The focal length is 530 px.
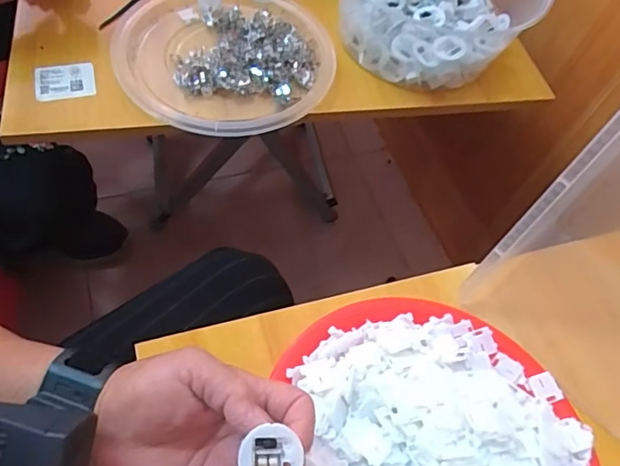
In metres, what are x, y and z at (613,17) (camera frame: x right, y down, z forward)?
(0.351, -0.253, 0.638)

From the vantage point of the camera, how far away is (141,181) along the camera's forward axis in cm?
114.8

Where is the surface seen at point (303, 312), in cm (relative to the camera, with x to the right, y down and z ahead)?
(-0.7, 6.3, 43.3)

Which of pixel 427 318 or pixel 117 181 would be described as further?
pixel 117 181

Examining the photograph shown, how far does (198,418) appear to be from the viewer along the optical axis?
28.9 centimetres

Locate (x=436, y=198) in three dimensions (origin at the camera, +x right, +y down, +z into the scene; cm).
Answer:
(28.1, -8.2, 122.1)

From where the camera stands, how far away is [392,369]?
15.18 inches

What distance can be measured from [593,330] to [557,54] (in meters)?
0.43

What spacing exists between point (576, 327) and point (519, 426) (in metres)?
0.13

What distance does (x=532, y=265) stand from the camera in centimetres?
49.6

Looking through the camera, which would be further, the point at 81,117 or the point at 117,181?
the point at 117,181

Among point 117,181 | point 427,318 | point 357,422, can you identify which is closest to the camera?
point 357,422

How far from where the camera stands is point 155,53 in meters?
0.55

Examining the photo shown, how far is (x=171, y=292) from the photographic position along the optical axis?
0.46m

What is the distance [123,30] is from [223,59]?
0.12 m

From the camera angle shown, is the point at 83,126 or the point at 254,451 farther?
the point at 83,126

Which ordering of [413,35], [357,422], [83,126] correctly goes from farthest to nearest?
[413,35] > [83,126] > [357,422]

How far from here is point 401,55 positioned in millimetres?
580

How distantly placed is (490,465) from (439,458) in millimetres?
34

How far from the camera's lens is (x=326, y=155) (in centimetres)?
118.3

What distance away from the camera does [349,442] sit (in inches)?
14.61

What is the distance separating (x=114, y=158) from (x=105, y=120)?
66.8 cm

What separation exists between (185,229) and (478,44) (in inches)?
26.31
